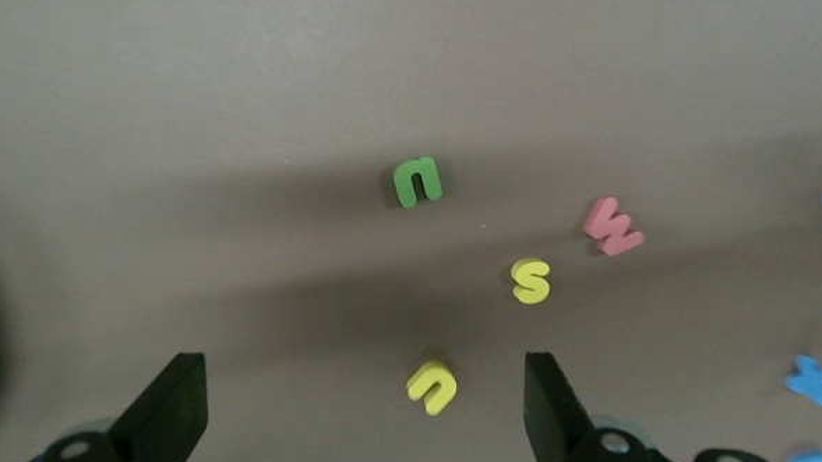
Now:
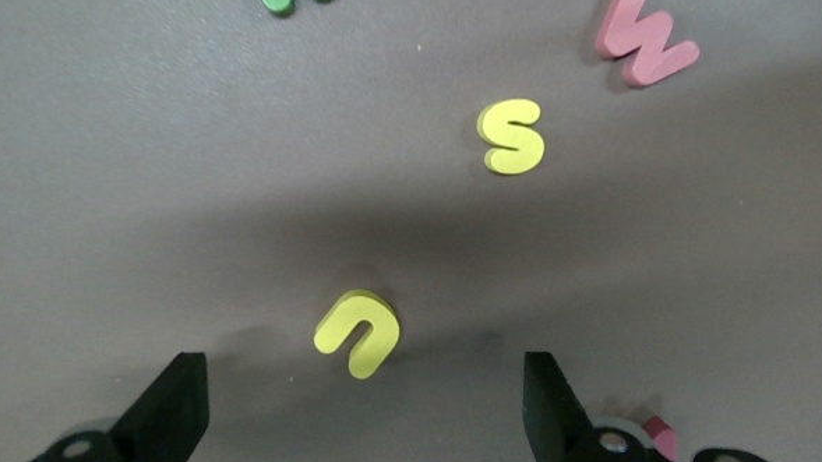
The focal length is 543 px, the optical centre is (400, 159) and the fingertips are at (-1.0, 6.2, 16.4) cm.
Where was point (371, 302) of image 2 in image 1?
[441, 371]
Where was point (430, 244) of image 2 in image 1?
[478, 339]
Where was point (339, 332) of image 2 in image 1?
[422, 388]
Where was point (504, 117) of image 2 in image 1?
[528, 271]
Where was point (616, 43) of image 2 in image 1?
[596, 232]
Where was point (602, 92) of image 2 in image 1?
[584, 258]
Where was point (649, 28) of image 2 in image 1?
[616, 223]
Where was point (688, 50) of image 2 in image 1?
[638, 237]
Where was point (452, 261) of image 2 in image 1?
[490, 350]
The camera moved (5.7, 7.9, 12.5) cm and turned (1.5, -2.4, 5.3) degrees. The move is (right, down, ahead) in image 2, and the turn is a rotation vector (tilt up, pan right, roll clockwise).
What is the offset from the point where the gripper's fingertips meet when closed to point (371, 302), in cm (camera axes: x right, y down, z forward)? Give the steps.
Match in image 1: (441, 371)
Lens distortion: small
Corrected for the turn = (441, 371) rotated by (-1.5, 2.4, -5.3) degrees = (485, 383)
Disparity in x = 485 - 371 = 114 px
Pixels from centre = 485 - 400 = 85 px
Depth = (focal length * move right - pixels from centre * move ahead) / disparity = (543 * 5.7 - 85 * 12.5) / 114 = (3095.1 - 1062.5) / 114 = 2032.6 / 114 = 17.8 cm
Right of the camera = (x - centre x) * depth / focal length = (371 - 400) * 17.8 / 543 = -1.0 cm
Down from the camera = (y - centre y) * depth / focal length = (302 - 159) * 17.8 / 543 = 4.7 cm
From the fingertips = (right, down, depth) - fingertips = (-1.0, 4.7, 17.8) - (-1.0, 6.2, 16.4) = (0.0, -1.5, 1.4) cm
Is that point where the fingertips would close? no
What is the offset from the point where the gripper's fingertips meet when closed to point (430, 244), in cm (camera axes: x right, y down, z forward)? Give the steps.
Match in image 1: (478, 339)
Lens distortion: small
Corrected for the turn = (478, 339) rotated by (-1.5, 2.4, -5.3) degrees = (519, 347)
Disparity in y = 347 - 244 = 103 px
Pixels from centre = 347 - 159 = 188 px
Depth = (focal length * move down - pixels from centre * move ahead) / disparity = (543 * 7.9 - 188 * 12.5) / 103 = (4289.7 - 2350) / 103 = 1939.7 / 103 = 18.8 cm
Right of the camera = (x - centre x) * depth / focal length = (430 - 400) * 18.8 / 543 = 1.0 cm
Down from the camera = (y - centre y) * depth / focal length = (244 - 159) * 18.8 / 543 = 2.9 cm
From the fingertips = (right, down, depth) - fingertips = (1.0, 2.9, 18.8) - (-1.0, 6.2, 16.4) = (2.0, -3.3, 2.4) cm
Is that point where the fingertips would close? no
